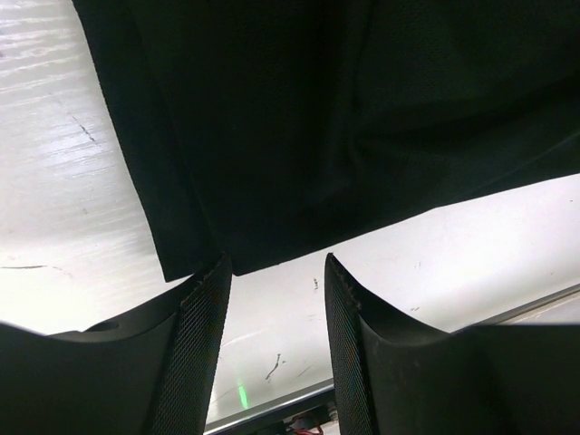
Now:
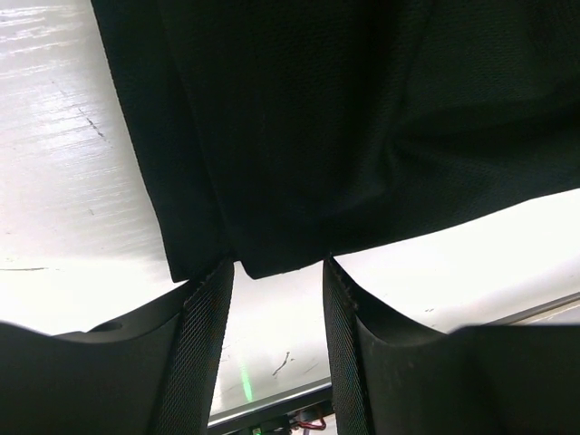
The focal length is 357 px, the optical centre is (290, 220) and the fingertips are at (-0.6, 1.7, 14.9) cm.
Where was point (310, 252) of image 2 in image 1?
[290, 247]
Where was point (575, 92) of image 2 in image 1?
[512, 93]
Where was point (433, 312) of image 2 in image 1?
[419, 310]
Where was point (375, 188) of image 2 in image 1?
[341, 181]
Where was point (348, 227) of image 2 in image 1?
[323, 221]
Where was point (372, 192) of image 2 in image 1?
[338, 185]
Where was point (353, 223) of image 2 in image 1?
[327, 217]
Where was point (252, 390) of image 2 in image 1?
[247, 395]
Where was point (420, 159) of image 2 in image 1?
[378, 154]
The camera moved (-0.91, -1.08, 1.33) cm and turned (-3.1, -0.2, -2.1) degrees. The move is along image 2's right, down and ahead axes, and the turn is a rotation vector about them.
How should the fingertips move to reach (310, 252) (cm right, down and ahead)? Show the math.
Same point in image 1: (290, 247)
Lens distortion: small
Corrected for the turn = (290, 247) rotated by (3.1, 0.2, 2.1) degrees = (291, 228)
Disparity in y = 228 - 252 = -24 px
Pixels from centre = 228 - 220 = 8 px
Depth = (focal length * move down - pixels from centre * move ahead) / disparity = (357 * (-1.08) - 8 * 1.33) / (-24) = (-385.56 - 10.64) / (-24) = -396.2 / (-24) = 16.5 cm
Right of the camera = (x - centre x) * depth / focal length = (310 - 290) * 16.5 / 357 = 0.9 cm
Down from the camera = (y - centre y) * depth / focal length = (252 - 220) * 16.5 / 357 = 1.5 cm
From the fingertips = (right, down, depth) - fingertips = (0.9, 1.5, 16.5) - (-0.6, 1.7, 14.9) = (1.5, -0.2, 1.6) cm
Between the fingers? maybe
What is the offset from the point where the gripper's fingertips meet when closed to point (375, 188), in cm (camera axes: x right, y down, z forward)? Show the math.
Same point in image 1: (341, 181)
Lens distortion: small
Corrected for the turn = (341, 181) rotated by (3.1, 0.2, 2.1) degrees = (344, 163)
Disparity in x = 344 - 375 = -31 px
Pixels from centre = 344 - 290 = 54 px
Depth = (focal length * move right - pixels from centre * move ahead) / disparity = (357 * (-0.91) - 54 * 1.33) / (-31) = (-324.87 - 71.82) / (-31) = -396.69 / (-31) = 12.8 cm
Right of the camera = (x - centre x) * depth / focal length = (375 - 290) * 12.8 / 357 = 3.0 cm
Down from the camera = (y - centre y) * depth / focal length = (188 - 220) * 12.8 / 357 = -1.1 cm
From the fingertips = (right, down, depth) - fingertips = (3.0, -1.1, 12.8) - (-0.6, 1.7, 14.9) = (3.6, -2.8, -2.1) cm
Between the fingers? no
